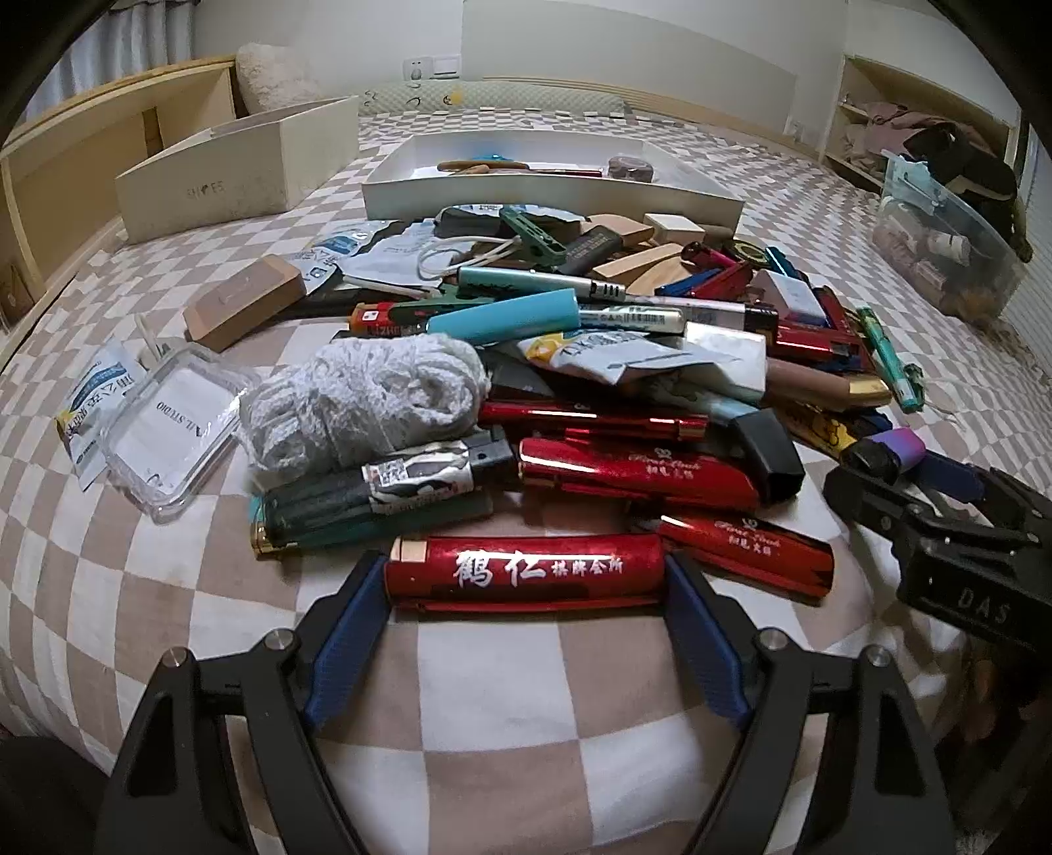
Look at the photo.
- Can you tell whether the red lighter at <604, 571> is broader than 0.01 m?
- yes
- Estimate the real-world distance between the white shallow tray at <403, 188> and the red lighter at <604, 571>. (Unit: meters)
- distance from the white shallow tray at <403, 188> to the red lighter at <604, 571> is roughly 0.28 m
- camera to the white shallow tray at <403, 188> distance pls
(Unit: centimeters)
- The white shallow tray at <403, 188> appears at a camera distance of 24 cm.
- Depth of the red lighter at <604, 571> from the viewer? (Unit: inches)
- The distance between the lens and the red lighter at <604, 571> is 4 in.
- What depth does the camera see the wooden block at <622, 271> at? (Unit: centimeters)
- Relative to the camera, the wooden block at <622, 271> sits at a depth of 21 cm.
